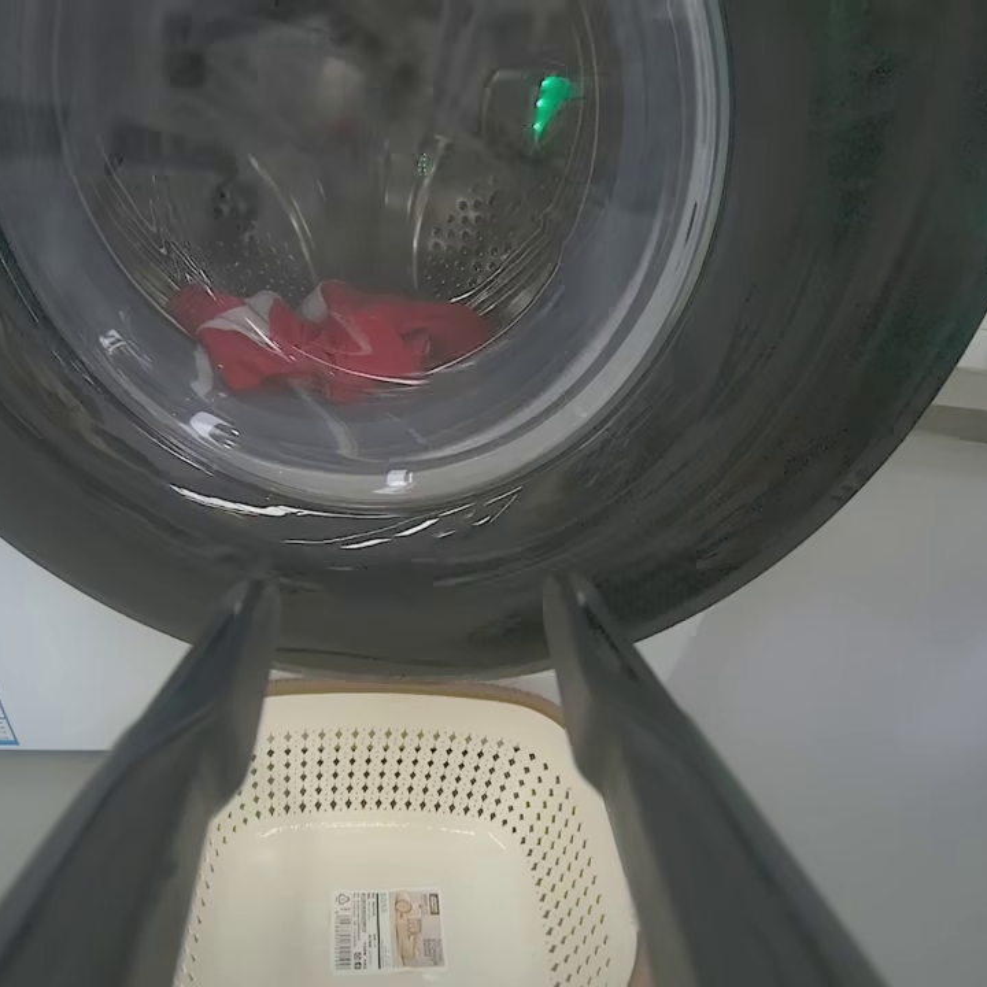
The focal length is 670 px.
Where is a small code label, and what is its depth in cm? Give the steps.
Pixel: (387, 930)
Edge pixels: (332, 932), (442, 929)
Span in the image = √((442 - 332)² + (932 - 929)²) = 110 px
True span ≈ 7.7 cm
Distance = focal length · true span / span in the image = 670 · 7.7 / 110 = 46.9 cm
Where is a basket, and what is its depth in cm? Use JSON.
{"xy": [411, 861], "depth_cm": 50.7}
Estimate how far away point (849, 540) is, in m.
0.96
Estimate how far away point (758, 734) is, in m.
0.66
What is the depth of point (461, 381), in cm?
41.0
